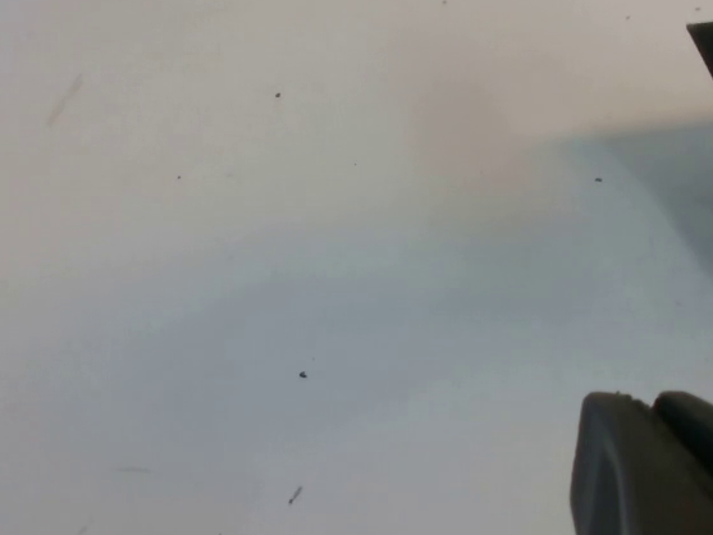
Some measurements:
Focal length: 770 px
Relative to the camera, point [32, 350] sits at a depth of 36.4 centimeters.
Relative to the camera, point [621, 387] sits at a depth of 30.3 centimeters.
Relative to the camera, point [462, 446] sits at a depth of 29.3 centimeters.
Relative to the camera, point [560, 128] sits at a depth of 44.3 centimeters.
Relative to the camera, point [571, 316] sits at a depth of 33.4 centimeters.
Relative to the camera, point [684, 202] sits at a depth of 38.0 centimeters.
